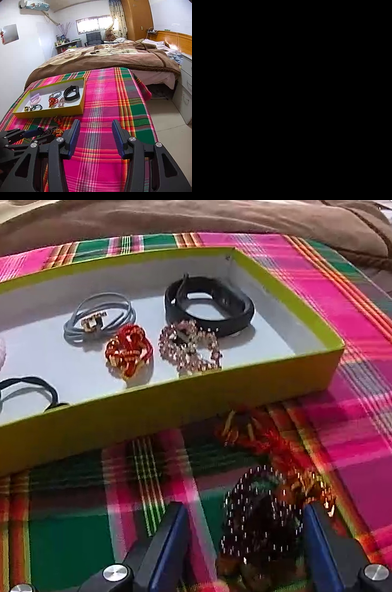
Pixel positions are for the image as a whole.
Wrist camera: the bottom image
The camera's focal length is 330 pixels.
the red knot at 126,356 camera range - 0.17 m
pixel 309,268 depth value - 0.32 m
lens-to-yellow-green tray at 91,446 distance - 0.14 m
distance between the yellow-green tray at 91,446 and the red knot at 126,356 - 0.05 m
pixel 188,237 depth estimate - 0.36 m
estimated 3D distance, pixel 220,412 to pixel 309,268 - 0.24 m
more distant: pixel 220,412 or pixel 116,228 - pixel 116,228
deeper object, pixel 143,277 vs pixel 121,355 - pixel 143,277
